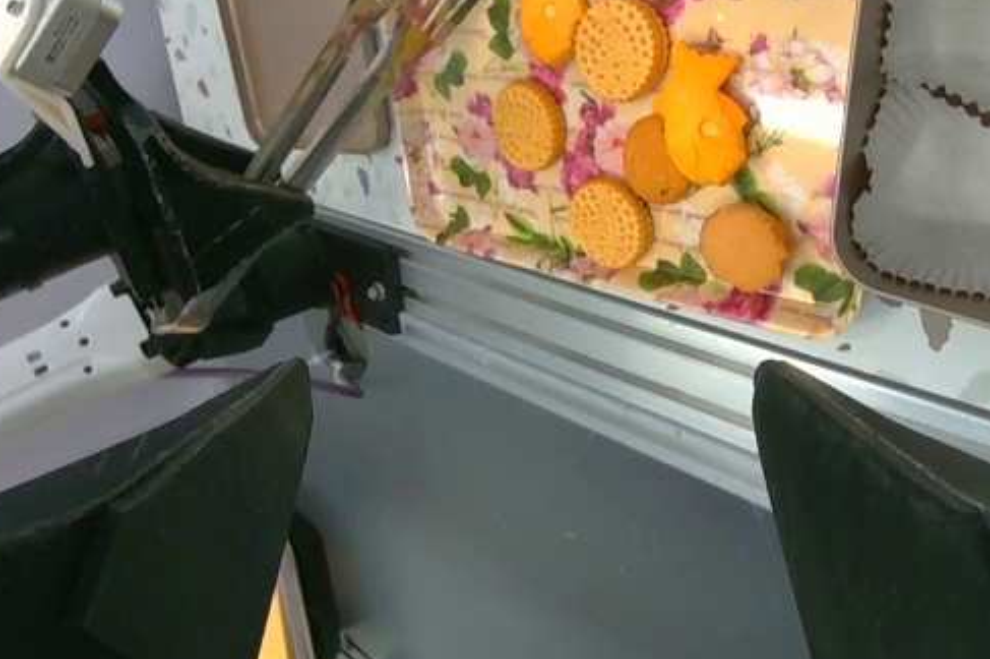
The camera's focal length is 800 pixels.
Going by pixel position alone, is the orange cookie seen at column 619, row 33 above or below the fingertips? above
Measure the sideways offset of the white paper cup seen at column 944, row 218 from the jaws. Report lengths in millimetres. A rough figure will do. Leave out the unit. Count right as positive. 153
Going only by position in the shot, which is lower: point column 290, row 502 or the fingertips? point column 290, row 502
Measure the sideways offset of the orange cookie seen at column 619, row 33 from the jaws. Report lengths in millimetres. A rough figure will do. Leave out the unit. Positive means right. 38
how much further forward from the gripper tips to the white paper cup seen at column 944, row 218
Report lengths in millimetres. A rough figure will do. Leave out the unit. 126
